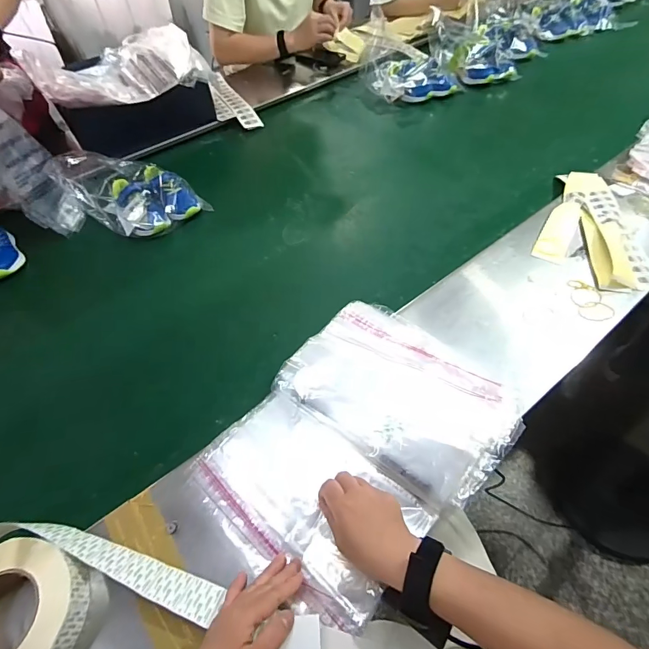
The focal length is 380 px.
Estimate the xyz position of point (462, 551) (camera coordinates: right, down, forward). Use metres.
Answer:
(0.212, 0.351, 0.596)

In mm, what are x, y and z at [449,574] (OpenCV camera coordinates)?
(115, 232, 357)

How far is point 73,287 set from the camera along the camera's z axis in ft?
2.413

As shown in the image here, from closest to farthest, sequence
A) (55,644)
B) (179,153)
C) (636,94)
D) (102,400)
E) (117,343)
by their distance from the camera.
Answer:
(55,644) → (102,400) → (117,343) → (179,153) → (636,94)

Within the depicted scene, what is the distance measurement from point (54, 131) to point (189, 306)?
73.5 cm

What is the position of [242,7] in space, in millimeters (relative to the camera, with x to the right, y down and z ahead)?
(-239, -924, 1126)

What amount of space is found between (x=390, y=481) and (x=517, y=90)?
124.5 cm

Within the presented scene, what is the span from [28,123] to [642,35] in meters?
1.877

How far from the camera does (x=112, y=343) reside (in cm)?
65.0

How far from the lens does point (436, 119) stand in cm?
109.5

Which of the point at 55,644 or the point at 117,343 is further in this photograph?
the point at 117,343

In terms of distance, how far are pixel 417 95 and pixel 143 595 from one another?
4.152 feet

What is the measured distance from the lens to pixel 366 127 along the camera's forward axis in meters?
1.080

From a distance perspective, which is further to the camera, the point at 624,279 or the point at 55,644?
the point at 624,279

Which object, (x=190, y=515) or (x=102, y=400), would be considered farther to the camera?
(x=102, y=400)

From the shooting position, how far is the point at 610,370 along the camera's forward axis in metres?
1.351

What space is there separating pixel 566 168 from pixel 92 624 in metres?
1.189

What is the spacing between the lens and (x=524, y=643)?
1.043ft

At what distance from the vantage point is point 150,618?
40.3cm

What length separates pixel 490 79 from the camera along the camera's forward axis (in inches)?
44.81

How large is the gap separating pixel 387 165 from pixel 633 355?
1088mm

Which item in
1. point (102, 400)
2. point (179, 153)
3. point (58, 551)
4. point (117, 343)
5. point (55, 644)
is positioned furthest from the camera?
point (179, 153)

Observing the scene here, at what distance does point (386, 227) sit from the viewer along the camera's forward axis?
0.825 meters
